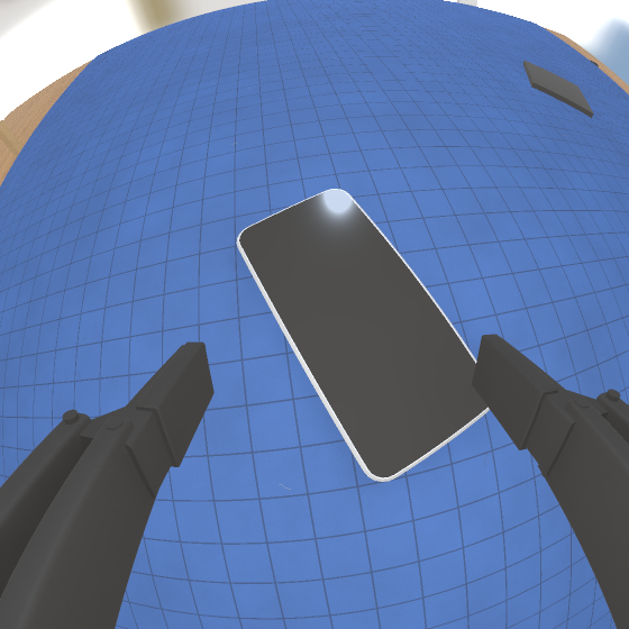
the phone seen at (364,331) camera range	139 millimeters.
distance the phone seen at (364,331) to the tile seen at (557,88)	425 millimeters.
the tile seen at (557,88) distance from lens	238 millimeters.
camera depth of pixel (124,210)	191 millimeters.
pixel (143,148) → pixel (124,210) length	75 millimeters.
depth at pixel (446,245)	163 millimeters.
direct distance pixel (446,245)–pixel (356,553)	163 millimeters.
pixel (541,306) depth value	146 millimeters.
